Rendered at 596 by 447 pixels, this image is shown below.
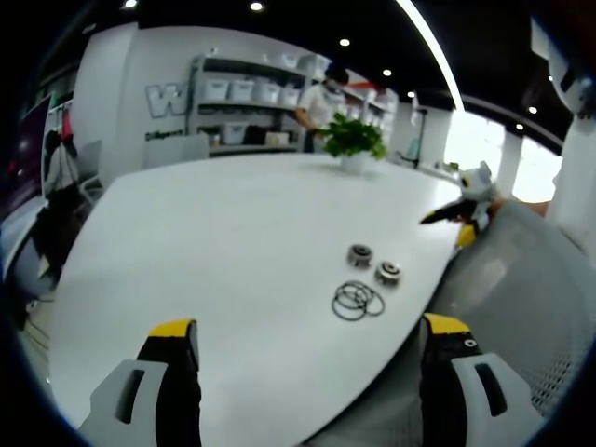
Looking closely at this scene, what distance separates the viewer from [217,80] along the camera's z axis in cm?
149.7

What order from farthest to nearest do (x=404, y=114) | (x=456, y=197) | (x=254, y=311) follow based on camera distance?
1. (x=404, y=114)
2. (x=456, y=197)
3. (x=254, y=311)

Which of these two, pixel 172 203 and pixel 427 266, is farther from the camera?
pixel 172 203

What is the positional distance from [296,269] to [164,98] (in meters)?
2.700

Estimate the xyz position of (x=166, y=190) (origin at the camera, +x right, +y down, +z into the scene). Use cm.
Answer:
(-44.4, -12.3, 51.6)

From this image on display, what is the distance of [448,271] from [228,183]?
65.9cm

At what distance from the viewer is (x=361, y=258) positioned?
0.943 feet

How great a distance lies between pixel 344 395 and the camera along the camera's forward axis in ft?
0.415

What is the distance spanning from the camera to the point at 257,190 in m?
0.565

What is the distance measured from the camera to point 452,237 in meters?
0.434

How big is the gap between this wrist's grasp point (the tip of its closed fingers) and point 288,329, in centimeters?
9.1

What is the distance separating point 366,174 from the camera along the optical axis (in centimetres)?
100.0

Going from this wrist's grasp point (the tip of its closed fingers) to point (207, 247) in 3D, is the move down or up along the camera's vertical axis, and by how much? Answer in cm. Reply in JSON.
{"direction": "up", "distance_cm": 2.8}

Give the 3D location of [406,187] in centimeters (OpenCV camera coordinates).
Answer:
(50.5, -20.3, 87.4)

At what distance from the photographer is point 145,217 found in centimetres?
35.5

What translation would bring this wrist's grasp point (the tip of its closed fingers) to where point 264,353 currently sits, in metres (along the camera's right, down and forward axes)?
(-0.041, 0.061, 0.045)

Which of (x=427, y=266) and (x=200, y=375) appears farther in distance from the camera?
(x=427, y=266)

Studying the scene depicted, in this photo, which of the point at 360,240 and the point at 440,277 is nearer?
the point at 440,277

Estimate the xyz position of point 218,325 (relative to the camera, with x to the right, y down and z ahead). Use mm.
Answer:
(-92, 103, 179)

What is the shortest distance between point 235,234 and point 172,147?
1.066m

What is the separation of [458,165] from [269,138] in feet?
12.271

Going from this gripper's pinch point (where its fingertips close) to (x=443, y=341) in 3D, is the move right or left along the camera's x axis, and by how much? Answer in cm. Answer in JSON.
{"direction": "right", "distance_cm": 6.3}

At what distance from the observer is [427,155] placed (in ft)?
13.199

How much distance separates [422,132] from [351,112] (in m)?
1.775

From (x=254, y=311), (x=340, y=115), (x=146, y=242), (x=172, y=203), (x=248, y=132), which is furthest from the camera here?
(x=248, y=132)

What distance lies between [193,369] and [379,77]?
5.102 metres

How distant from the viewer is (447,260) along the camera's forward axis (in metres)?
0.334
